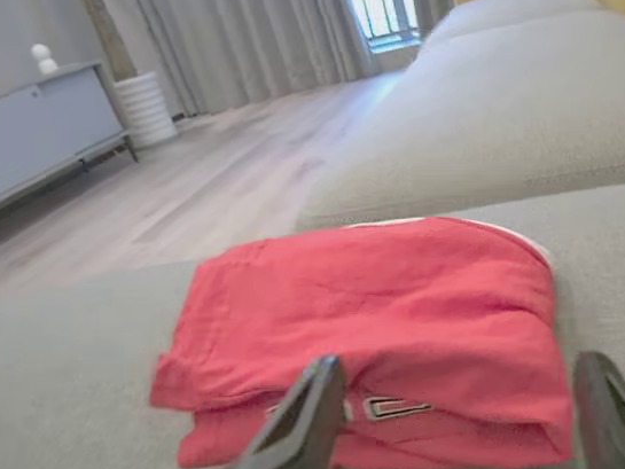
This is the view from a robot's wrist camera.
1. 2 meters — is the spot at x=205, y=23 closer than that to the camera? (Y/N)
N.
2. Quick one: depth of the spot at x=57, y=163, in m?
2.80
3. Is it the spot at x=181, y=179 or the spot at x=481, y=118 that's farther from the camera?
spot at x=181, y=179
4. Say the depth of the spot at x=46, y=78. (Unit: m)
2.84
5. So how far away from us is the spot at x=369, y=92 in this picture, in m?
3.26
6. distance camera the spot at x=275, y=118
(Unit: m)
3.30
